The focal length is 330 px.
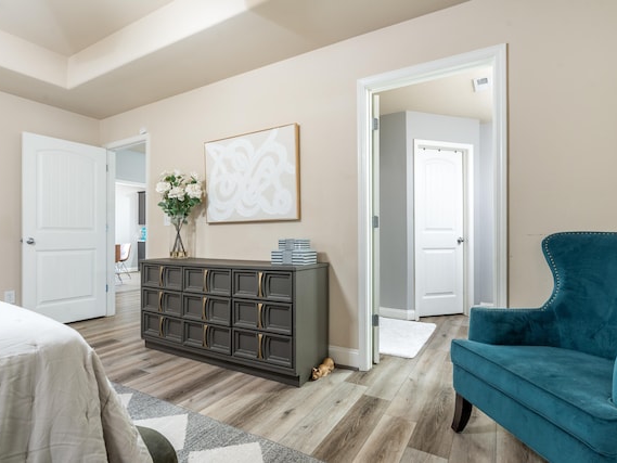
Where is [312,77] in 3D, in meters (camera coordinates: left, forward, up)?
(-0.03, 2.63, 1.21)

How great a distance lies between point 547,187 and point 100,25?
3518mm

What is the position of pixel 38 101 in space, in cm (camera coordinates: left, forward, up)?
(294, 368, 142)

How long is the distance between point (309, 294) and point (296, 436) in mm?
905

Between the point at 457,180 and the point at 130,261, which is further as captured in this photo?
the point at 130,261

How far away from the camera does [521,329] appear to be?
1.58 m

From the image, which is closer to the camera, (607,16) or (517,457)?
(517,457)

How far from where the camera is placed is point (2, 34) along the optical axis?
2889mm

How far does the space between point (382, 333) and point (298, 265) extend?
1.49 meters

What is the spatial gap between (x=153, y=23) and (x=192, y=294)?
7.02 ft

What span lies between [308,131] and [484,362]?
6.46ft

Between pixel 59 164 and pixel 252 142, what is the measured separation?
2433 millimetres

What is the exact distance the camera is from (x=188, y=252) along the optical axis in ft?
11.1

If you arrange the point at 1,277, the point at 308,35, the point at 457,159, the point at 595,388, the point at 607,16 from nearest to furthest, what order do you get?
1. the point at 595,388
2. the point at 607,16
3. the point at 308,35
4. the point at 1,277
5. the point at 457,159

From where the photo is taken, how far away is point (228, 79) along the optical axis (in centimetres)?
308

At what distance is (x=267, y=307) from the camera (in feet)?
7.43

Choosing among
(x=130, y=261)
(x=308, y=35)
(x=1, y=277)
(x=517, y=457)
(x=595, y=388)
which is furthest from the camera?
(x=130, y=261)

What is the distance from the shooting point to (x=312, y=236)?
104 inches

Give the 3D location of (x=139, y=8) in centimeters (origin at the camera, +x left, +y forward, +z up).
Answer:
(130, 258, 172)

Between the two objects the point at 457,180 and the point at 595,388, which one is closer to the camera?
the point at 595,388

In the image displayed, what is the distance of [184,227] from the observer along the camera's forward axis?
3382 mm

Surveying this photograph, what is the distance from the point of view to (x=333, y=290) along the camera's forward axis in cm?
254

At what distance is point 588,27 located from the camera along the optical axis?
5.74 ft
